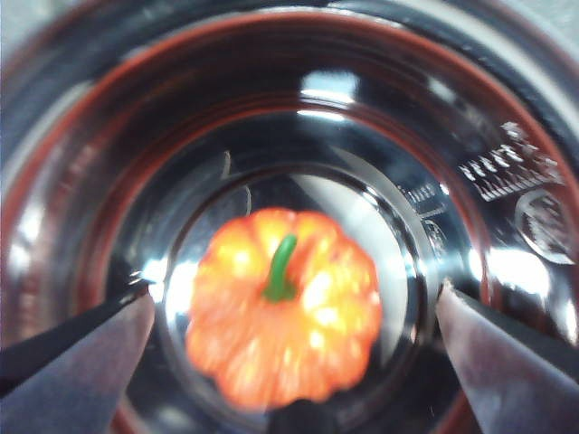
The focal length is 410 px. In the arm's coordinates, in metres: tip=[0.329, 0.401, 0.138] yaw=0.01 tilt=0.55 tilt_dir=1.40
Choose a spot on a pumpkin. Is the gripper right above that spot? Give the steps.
Pumpkin: pixel (286, 309)
Going straight down, the gripper lands at: (291, 293)
Gap right in the picture ≈ -0.002 m
Gap up in the picture ≈ -0.006 m
Picture right, in the arm's axes = (cos(yaw), sin(yaw)) = (cos(0.01), sin(0.01)) = (1.000, 0.010)
Picture up, in the arm's axes = (-sin(yaw), cos(yaw)) = (-0.010, 1.000)
Move = gap right · picture right + gap up · picture up = -0.002 · (1.000, 0.010) + (-0.006) · (-0.010, 1.000) = (-0.002, -0.006) m
Goal = tip + move = (0.329, 0.401) + (-0.002, -0.006) = (0.327, 0.395) m
Length of the move = √((-0.002)² + (-0.006)²) = 0.006 m
Lined up (within 0.02 m)? 0.006 < 0.02, so yes
